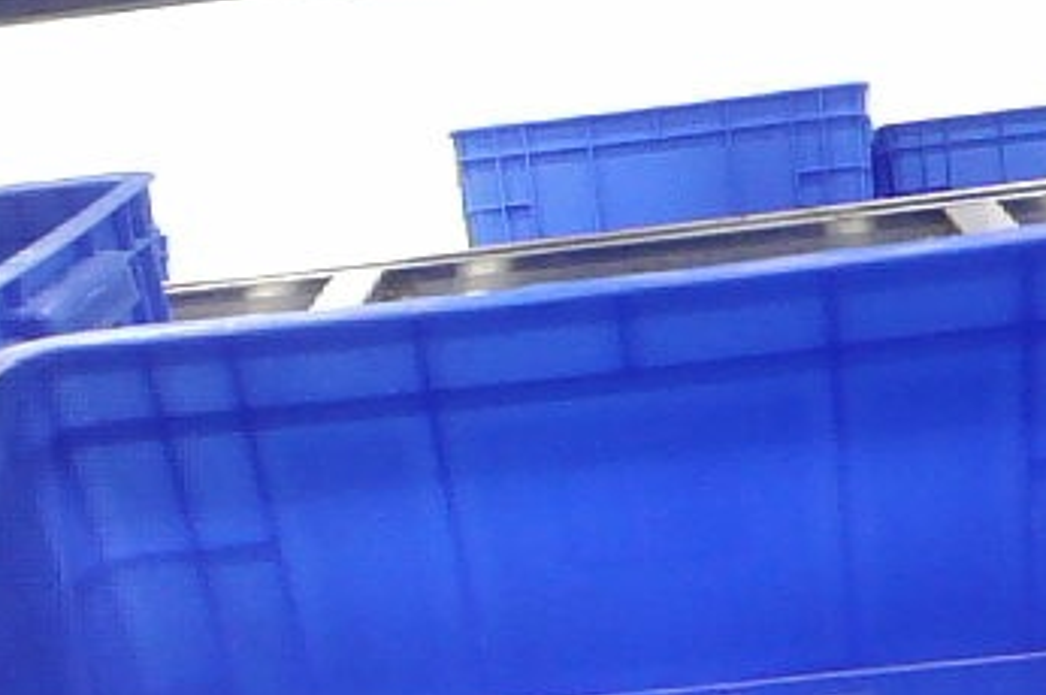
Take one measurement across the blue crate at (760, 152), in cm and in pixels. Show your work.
Real size: about 42.9 cm
Opposite edges: (463, 189), (868, 140)
Size in the image = sqrt((868 - 463)^2 + (189 - 140)^2) = 408 px
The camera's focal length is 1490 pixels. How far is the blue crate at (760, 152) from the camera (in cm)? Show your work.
Depth = focal length * real size / size in the image = 1490 * 42.9 / 408 = 156.7 cm
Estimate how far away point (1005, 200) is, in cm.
118.6
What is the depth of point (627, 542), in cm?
53.1
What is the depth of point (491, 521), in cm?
52.8
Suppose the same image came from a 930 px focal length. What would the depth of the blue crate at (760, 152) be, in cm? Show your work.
Depth = focal length * real size / size in the image = 930 * 42.9 / 408 = 97.8 cm
